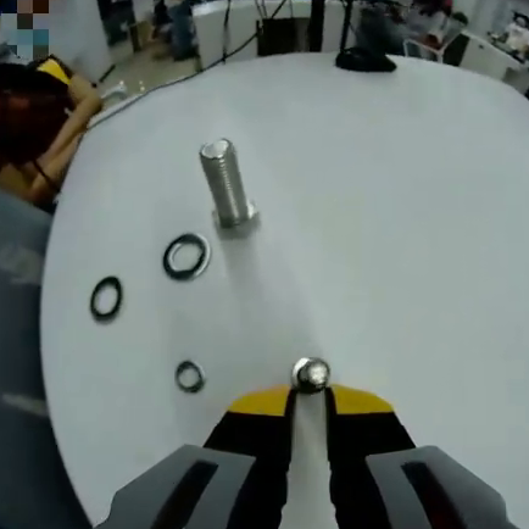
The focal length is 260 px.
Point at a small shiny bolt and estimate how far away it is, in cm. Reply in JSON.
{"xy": [311, 373], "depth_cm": 13.1}
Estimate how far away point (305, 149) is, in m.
0.212
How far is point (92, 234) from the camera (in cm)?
17.3
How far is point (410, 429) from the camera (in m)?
0.120
